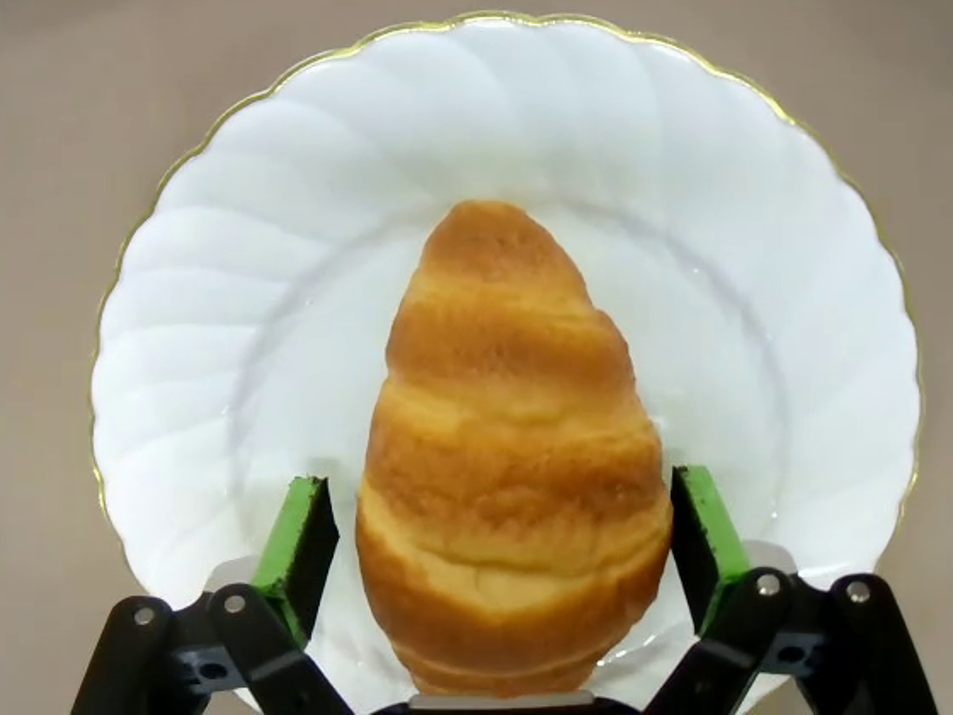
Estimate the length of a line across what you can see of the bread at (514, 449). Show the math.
Actual span ≈ 6.0 cm
Endpoints: (368, 442), (662, 457)
Span in the image = √((662 - 368)² + (457 - 442)²) = 294 px
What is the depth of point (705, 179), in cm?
12.5
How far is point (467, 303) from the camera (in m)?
0.11
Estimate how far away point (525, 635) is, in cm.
10.6
